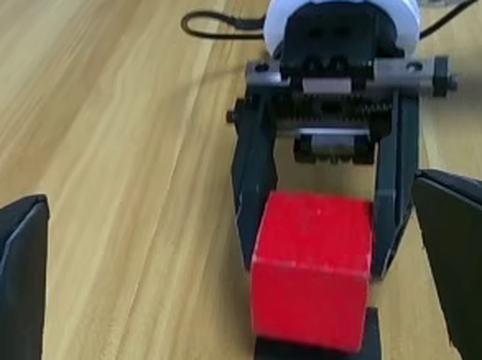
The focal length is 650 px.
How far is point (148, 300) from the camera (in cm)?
29.3
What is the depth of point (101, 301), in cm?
29.6
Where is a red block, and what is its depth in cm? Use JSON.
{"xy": [310, 270], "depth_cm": 22.8}
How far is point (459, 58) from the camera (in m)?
0.418
